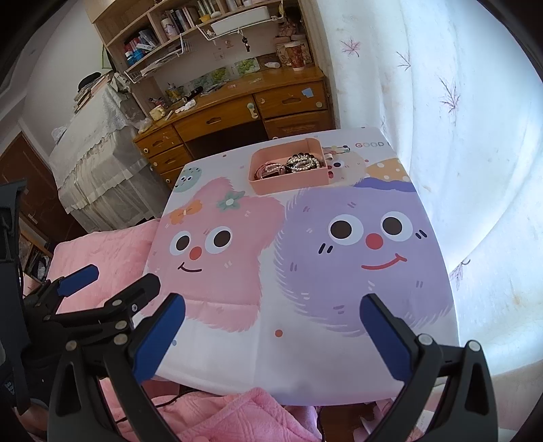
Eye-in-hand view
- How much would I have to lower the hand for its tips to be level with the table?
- 20.8 centimeters
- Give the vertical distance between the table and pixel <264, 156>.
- 2.4 centimeters
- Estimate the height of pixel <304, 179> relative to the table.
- 2.5 centimeters
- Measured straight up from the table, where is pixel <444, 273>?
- 0.0 centimeters
